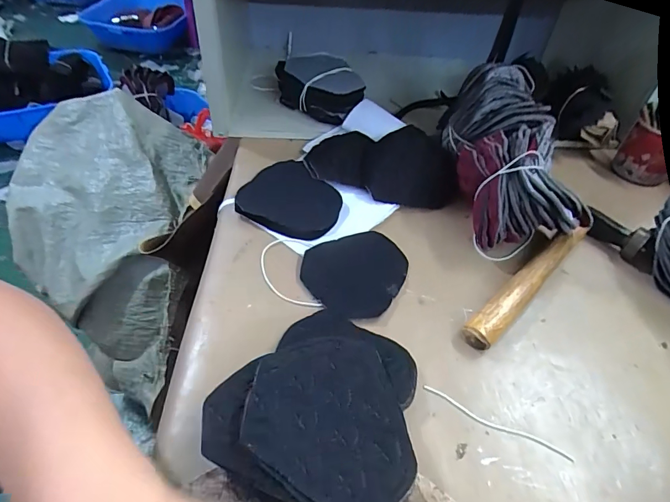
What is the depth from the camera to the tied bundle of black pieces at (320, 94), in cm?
56.8
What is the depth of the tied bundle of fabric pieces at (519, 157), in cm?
43.0
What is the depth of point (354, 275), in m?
0.382
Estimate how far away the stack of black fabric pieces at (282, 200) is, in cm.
45.2
